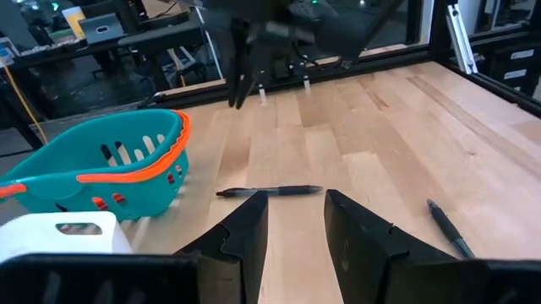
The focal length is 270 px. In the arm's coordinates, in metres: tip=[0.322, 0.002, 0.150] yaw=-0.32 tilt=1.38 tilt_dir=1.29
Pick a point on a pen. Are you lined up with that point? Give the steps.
Pen: pixel (450, 230)
Going straight down, the gripper lands: below the picture
Offset right in the picture ≈ 0.133 m
Offset up in the picture ≈ 0.102 m
Picture right, in the arm's axes = (cos(yaw), sin(yaw)) = (cos(-0.32), sin(-0.32)) = (0.949, -0.315)
Picture up, in the arm's axes = (-sin(yaw), cos(yaw)) = (0.315, 0.949)
Move = offset right × picture right + offset up × picture up = 0.133 × (0.949, -0.315) + 0.102 × (0.315, 0.949) = (0.158, 0.055) m
Goal = tip + move = (0.322, 0.002) + (0.158, 0.055) = (0.480, 0.057) m
Length of the move = √(0.158² + 0.055²) = 0.167 m
Lined up (within 0.02 m)? 0.167 ≥ 0.02, so no
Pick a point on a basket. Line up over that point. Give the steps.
Basket: pixel (113, 168)
Going straight down, the gripper lands: below the picture
Offset right in the picture ≈ -0.201 m
Offset up in the picture ≈ 0.163 m
Picture right, in the arm's axes = (cos(yaw), sin(yaw)) = (cos(-0.32), sin(-0.32)) = (0.949, -0.315)
Picture up, in the arm's axes = (-sin(yaw), cos(yaw)) = (0.315, 0.949)
Move = offset right × picture right + offset up × picture up = -0.201 × (0.949, -0.315) + 0.163 × (0.315, 0.949) = (-0.139, 0.218) m
Goal = tip + move = (0.322, 0.002) + (-0.139, 0.218) = (0.183, 0.220) m
Length of the move = √((-0.139)² + 0.218²) = 0.259 m
Lined up before the move (within 0.02 m)? 0.259 ≥ 0.02, so no
